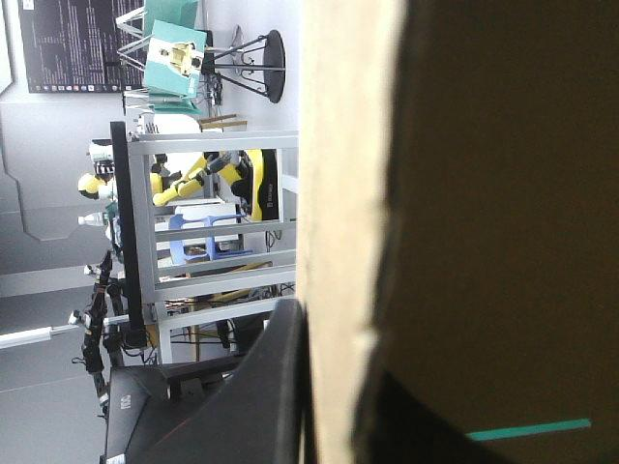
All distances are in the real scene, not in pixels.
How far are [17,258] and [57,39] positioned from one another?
2.27 metres

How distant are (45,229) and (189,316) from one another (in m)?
3.74

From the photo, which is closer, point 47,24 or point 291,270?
point 291,270

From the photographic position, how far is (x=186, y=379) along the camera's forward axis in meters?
1.48

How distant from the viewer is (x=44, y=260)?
195.00 inches

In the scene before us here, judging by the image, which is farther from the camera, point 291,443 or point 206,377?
point 206,377

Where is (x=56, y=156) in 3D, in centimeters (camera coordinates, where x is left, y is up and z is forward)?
(254.1, 53.2, 492.8)

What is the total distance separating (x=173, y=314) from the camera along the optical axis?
1.93m

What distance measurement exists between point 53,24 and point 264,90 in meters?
2.66

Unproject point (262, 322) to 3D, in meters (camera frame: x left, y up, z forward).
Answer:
(0.191, -0.509, 2.129)

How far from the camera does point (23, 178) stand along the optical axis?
192.13 inches

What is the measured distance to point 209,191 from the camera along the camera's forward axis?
4.32 metres

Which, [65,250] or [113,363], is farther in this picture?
[65,250]

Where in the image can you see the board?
[338, 145]

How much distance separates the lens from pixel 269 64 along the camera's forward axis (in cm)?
352.9

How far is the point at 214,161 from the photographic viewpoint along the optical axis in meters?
3.28

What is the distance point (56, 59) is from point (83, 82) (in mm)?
328

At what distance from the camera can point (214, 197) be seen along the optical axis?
4348 mm
